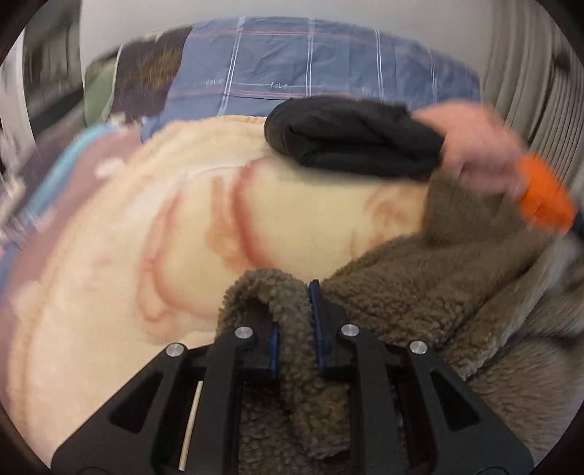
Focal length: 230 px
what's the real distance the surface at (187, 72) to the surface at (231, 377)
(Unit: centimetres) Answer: 100.3 cm.
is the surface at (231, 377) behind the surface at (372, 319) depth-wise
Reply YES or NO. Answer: NO.
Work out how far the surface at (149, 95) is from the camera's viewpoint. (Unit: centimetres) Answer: 69.4 cm.
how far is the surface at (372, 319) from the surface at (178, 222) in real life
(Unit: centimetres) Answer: 18.3 cm.
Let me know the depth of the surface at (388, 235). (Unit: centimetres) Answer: 19.0 cm.
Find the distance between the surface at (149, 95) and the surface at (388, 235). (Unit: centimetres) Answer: 106.3 cm.
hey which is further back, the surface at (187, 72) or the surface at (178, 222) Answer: The surface at (187, 72).
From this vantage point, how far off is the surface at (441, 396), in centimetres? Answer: 4.6 cm.
